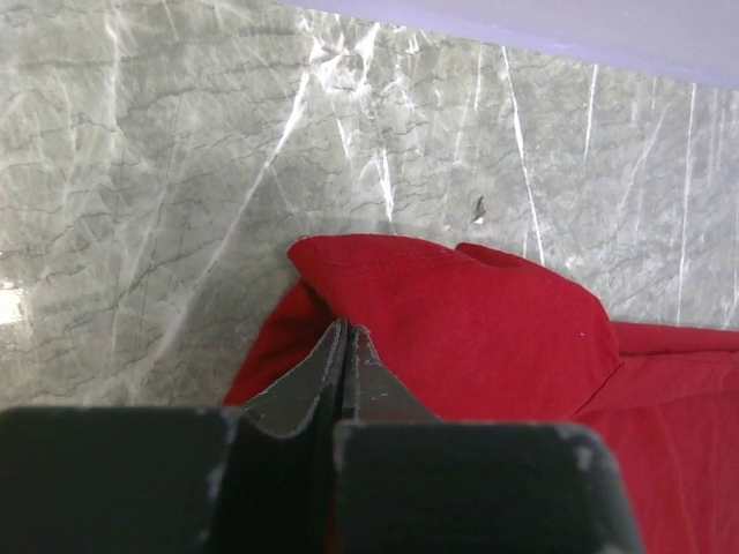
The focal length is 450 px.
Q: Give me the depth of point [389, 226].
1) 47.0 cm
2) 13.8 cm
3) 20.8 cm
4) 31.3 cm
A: 3
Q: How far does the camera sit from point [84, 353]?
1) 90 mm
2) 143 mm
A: 2
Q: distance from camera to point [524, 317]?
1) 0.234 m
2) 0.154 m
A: 1
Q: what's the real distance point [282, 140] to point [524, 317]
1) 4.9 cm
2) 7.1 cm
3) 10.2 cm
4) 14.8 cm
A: 4
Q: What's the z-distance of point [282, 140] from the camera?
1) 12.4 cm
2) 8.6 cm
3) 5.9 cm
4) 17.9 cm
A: 4
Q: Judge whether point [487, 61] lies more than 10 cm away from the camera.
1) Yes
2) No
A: 1
